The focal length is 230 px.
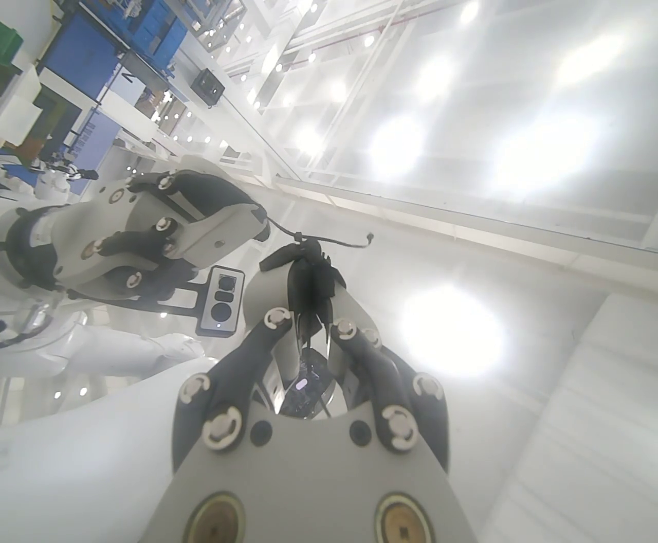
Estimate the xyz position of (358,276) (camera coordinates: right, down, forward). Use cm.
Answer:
(53.9, 8.6, 295.9)

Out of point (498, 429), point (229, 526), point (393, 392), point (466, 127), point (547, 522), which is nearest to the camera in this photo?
point (229, 526)

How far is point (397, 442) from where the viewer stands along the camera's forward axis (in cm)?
6.0

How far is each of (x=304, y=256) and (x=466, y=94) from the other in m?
3.73

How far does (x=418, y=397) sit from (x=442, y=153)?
324.3 cm

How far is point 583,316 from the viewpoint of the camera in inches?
65.09

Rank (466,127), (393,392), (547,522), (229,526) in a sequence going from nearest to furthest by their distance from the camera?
(229,526) < (393,392) < (547,522) < (466,127)

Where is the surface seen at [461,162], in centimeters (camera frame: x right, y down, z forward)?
(156.5, -115.5, 247.9)

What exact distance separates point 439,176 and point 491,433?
242.7 cm

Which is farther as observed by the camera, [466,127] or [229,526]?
[466,127]

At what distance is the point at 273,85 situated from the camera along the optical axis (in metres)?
5.29

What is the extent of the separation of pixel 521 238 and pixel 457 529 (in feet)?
7.04

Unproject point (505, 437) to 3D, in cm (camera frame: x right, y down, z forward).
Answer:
(134.6, 119.5, 163.8)

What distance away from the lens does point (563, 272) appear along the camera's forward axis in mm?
1766

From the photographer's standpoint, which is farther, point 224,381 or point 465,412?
point 465,412

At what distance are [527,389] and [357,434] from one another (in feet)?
7.66

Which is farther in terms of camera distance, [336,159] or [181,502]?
[336,159]

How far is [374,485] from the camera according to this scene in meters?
0.06

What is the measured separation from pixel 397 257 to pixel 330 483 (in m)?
2.86

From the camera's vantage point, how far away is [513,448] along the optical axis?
5.169 ft

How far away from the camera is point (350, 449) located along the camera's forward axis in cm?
6.1

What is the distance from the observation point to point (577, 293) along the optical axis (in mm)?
1722

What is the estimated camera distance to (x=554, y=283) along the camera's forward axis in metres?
1.81
